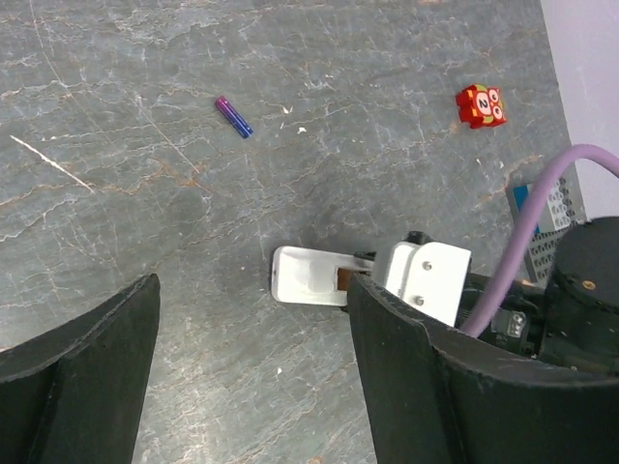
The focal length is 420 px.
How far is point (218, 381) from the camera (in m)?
0.346
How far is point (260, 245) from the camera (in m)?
0.382
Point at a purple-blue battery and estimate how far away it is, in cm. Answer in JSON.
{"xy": [233, 116], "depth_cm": 38.2}
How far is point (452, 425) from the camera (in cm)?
7.2
